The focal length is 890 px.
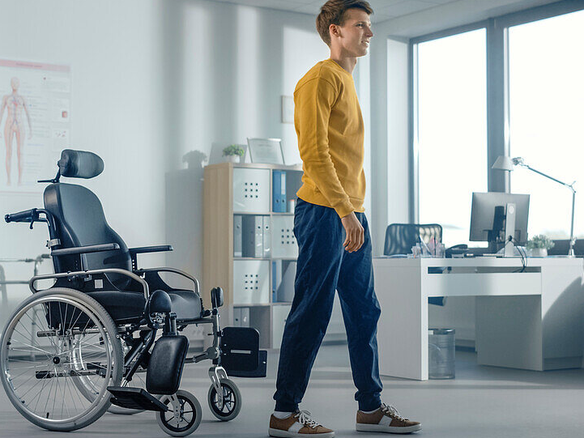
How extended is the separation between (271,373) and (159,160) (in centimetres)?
206

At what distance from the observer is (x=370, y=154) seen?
747 centimetres

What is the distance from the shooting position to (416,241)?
6.16 m

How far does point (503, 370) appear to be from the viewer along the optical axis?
5.20 m

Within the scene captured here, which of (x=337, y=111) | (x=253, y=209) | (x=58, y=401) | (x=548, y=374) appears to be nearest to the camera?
(x=337, y=111)

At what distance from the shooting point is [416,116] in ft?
24.4

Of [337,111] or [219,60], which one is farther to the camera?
[219,60]

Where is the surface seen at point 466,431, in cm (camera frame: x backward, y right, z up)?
(-319, 62, -76)

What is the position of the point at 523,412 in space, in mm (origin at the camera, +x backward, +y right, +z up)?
(-3668, 950, -794)

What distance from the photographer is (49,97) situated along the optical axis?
19.5 ft

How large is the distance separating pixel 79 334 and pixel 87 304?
0.59ft

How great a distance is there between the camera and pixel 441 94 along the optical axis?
7.24m

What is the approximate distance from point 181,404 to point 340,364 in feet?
8.52

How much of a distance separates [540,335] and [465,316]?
1.50 m

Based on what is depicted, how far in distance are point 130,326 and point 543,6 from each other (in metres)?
4.38

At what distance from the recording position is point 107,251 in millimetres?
3574

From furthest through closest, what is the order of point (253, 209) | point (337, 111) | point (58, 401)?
point (253, 209) > point (58, 401) > point (337, 111)

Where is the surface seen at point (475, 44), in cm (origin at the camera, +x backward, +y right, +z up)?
(-693, 143, 135)

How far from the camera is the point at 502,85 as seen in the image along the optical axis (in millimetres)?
6649

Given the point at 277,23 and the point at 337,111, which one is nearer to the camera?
the point at 337,111

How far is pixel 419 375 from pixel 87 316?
2.06 m

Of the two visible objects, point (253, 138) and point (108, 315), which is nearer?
point (108, 315)

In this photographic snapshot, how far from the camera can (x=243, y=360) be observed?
3.31 meters
